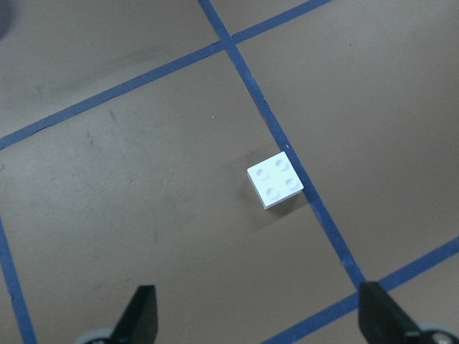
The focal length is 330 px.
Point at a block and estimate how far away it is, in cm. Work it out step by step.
Location: (275, 179)
Endpoints: (265, 160), (284, 199)
Span in pixels = sqrt((284 - 265)^2 + (199 - 160)^2) = 43 px
Real span ≈ 3.3 cm
Distance from the camera = focal length * real span / span in pixels = 330 * 3.3 / 43 = 25.3 cm
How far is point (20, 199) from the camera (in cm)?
27.3
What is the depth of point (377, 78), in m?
0.287
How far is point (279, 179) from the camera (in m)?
0.248
